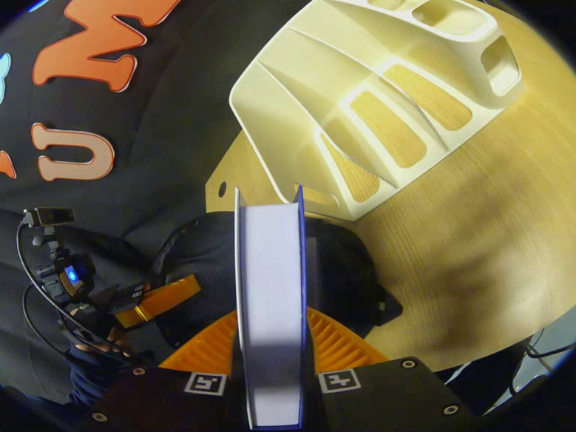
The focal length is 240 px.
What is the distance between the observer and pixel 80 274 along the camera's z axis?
193 mm

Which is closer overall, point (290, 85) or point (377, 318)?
point (377, 318)

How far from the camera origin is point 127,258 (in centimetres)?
89.0

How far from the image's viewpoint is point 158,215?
0.996m

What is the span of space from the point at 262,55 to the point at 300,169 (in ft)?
0.669

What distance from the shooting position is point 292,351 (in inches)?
4.12

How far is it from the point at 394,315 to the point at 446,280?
7.6 cm

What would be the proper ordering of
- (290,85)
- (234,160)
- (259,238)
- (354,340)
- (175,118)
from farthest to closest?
(234,160) > (175,118) > (290,85) > (259,238) > (354,340)

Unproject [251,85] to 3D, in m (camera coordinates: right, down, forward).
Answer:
(-0.051, -0.229, 0.312)

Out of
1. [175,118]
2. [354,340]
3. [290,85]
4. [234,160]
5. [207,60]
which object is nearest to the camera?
[354,340]

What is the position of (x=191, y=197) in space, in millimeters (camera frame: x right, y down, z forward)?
(-411, -92, 949)

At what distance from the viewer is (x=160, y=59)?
373 millimetres

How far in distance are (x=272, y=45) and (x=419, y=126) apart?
0.784 ft

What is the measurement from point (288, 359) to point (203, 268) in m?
0.198

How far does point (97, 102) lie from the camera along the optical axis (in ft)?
1.287

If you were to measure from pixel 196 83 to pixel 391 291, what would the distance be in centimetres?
64.5

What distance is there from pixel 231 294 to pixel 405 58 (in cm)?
47.3

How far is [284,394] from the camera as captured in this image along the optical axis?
0.093 metres

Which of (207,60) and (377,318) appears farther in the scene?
(207,60)

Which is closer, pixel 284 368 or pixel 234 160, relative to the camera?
pixel 284 368

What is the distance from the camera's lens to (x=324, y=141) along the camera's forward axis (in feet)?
1.302

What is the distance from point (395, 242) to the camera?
0.266 meters

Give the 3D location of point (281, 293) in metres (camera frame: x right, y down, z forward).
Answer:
(-0.003, 0.044, 0.114)
